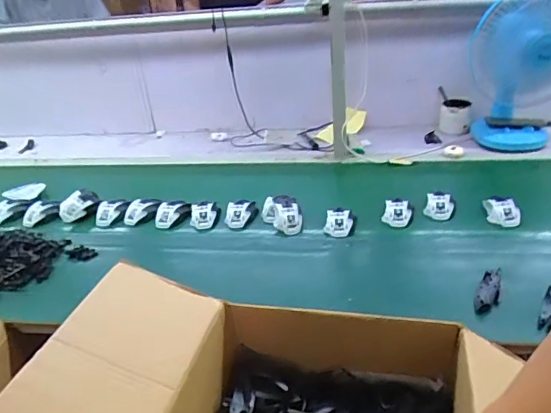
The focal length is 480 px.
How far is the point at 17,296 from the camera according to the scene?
1.00 m

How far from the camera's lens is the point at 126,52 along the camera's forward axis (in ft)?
5.52

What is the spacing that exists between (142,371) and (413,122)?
4.551ft

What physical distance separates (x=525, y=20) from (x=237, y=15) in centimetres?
87.3

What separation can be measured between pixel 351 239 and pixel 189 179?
2.023ft

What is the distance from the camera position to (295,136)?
1692mm

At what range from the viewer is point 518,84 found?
1.45 m

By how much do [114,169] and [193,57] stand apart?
0.48 meters

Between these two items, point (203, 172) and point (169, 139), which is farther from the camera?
point (169, 139)

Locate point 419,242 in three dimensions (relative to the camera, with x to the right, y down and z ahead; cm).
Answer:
(32.8, 8.3, 108.9)

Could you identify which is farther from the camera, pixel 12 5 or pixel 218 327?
pixel 12 5

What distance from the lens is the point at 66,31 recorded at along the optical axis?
155.9 centimetres

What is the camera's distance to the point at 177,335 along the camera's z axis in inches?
27.14

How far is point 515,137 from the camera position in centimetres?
148.6

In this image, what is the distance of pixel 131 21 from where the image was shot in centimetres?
158.3

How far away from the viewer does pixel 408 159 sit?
149.3 cm

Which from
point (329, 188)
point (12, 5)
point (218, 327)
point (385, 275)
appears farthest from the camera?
point (12, 5)

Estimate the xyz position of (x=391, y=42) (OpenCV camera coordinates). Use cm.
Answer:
(38.5, -54.5, 159.7)

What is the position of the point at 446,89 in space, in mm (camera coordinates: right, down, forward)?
(601, -412, 1681)

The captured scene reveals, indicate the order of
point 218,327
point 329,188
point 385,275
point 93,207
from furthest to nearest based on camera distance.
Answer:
1. point 329,188
2. point 93,207
3. point 385,275
4. point 218,327

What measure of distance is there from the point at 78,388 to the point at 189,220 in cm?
66.0

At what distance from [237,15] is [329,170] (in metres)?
0.61

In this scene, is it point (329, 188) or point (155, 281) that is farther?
point (329, 188)
